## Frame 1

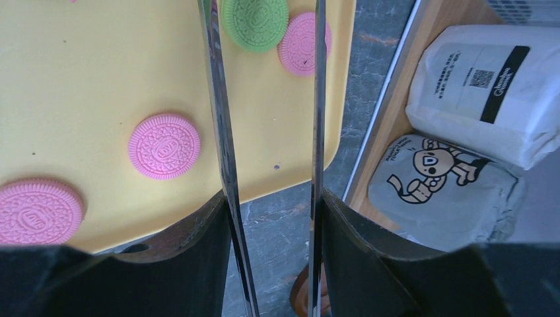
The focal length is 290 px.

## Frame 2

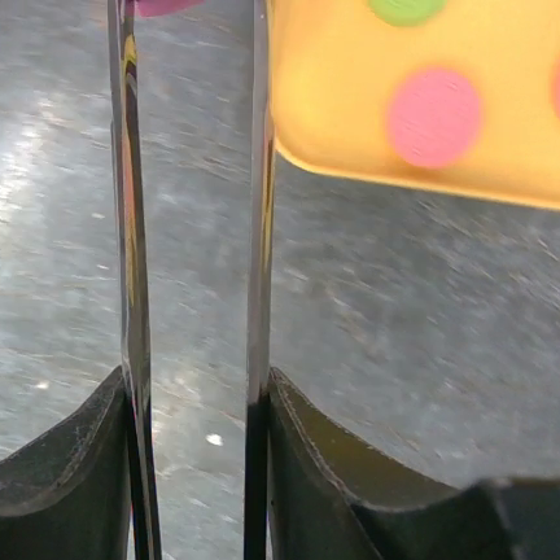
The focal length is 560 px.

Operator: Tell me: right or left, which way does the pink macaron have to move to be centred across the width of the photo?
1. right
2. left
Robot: 2
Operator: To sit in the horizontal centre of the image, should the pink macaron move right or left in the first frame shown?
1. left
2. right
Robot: 2
